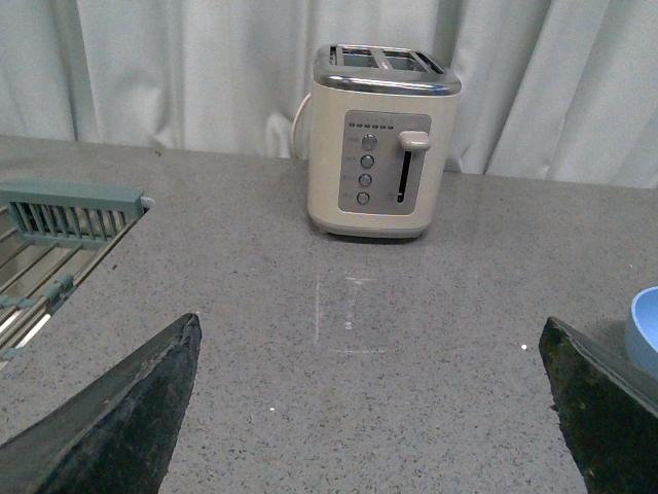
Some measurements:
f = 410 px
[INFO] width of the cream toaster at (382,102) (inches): 5.6
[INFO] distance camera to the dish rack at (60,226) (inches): 23.5
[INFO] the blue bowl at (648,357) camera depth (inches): 12.1
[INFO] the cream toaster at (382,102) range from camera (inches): 15.7
